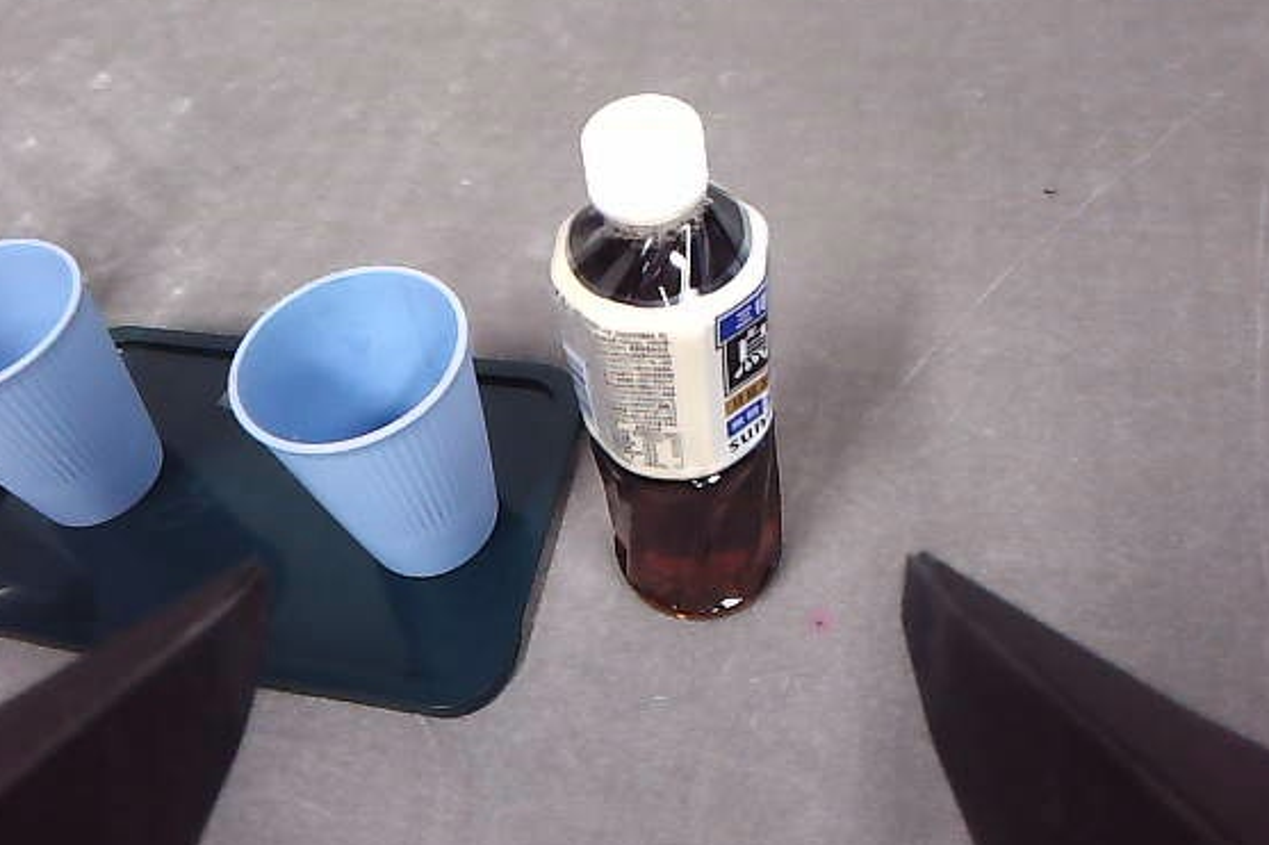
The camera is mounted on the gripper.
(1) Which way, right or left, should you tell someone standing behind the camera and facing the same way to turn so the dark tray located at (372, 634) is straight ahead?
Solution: Left
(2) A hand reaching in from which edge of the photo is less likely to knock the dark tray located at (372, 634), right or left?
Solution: Right
